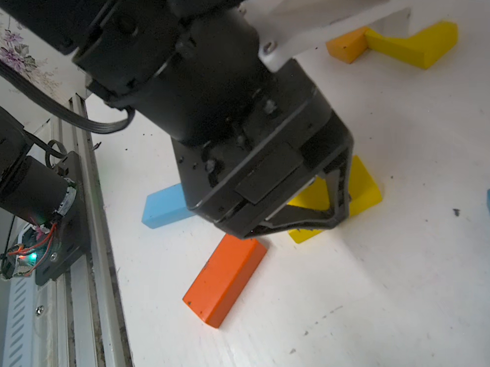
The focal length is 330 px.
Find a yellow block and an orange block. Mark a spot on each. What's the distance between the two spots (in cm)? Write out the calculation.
Yellow block: pixel (417, 50), depth ~ 23.4 cm
Orange block: pixel (214, 292), depth ~ 21.9 cm
Gap across the image ~ 21.1 cm
Depth gap = 23.4 - 21.9 = 1.5 cm
Straight-line distance = sqrt(gap across the image**2 + depth gap**2) = sqrt(21.1**2 + 1.5**2) = 21.2 cm
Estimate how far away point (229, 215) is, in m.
0.15
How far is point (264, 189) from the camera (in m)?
0.14
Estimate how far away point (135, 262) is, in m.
0.30
